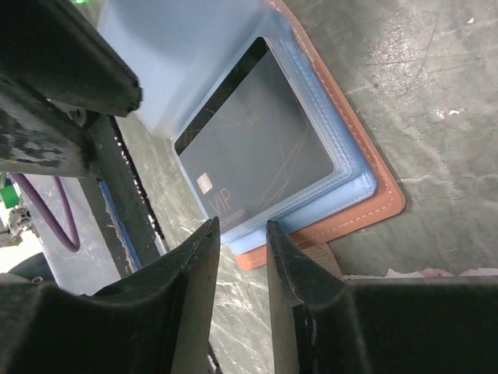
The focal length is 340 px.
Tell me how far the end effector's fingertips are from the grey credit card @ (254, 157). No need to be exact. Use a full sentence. The Euclidean distance from the gripper fingertips to the grey credit card @ (254, 157) is 3 centimetres.
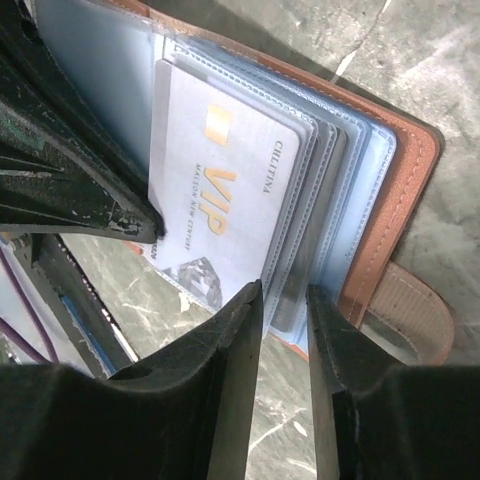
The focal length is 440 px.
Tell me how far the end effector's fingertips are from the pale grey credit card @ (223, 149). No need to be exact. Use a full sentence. The Euclidean distance from the gripper fingertips to the pale grey credit card @ (223, 149) is 5 centimetres.
